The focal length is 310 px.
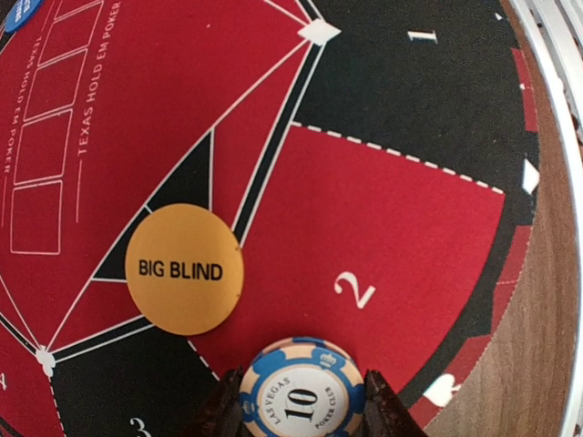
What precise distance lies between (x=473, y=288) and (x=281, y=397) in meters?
0.079

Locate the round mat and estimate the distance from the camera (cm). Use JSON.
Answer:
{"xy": [383, 209], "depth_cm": 10.5}

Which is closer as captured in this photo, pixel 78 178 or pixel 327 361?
pixel 327 361

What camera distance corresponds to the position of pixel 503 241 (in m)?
0.102

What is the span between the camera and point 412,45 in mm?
108

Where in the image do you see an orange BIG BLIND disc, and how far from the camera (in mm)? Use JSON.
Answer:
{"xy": [184, 268], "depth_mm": 105}

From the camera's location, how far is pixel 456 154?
10.5 cm

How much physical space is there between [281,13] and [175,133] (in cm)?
7.1

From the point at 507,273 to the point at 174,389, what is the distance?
141mm

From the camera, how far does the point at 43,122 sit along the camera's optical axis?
0.118 meters

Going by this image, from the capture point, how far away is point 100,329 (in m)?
0.110

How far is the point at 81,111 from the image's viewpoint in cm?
11.6

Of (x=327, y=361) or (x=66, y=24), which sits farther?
(x=66, y=24)

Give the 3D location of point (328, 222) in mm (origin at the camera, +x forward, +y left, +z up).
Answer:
(106, -10, 2)

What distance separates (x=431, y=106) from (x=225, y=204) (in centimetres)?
8.8

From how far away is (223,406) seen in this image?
71 mm

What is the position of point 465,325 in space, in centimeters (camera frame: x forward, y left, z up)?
(10.1, -6.3, -3.7)

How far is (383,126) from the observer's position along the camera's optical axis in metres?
0.107
